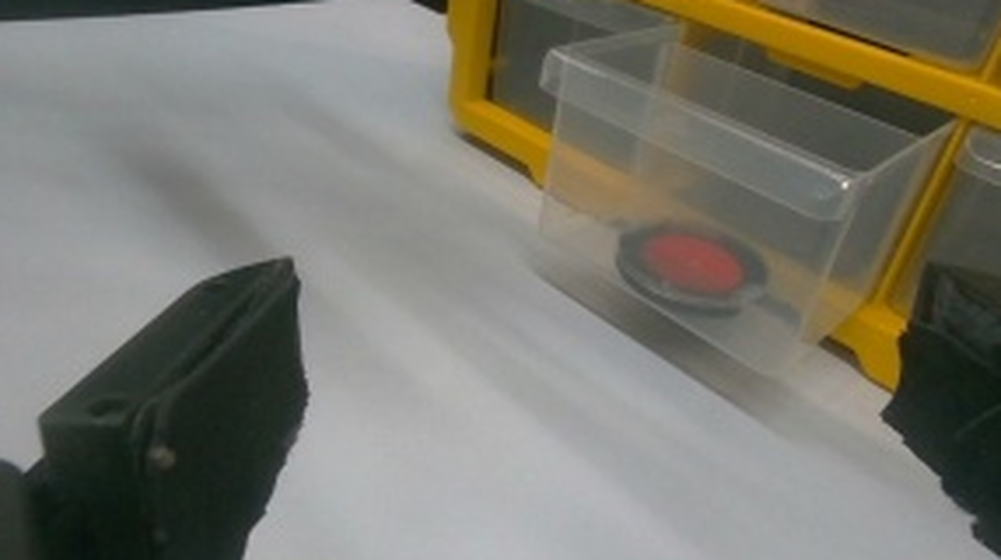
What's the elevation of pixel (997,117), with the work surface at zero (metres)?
0.112 metres

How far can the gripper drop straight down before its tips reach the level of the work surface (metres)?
0.118 metres

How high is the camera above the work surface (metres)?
0.182 metres

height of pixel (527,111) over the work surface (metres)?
0.030 metres

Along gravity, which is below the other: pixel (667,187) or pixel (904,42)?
pixel (667,187)

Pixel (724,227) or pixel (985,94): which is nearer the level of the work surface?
pixel (724,227)

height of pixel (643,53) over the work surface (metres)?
0.096 metres

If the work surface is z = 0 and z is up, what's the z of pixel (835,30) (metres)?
0.120 metres

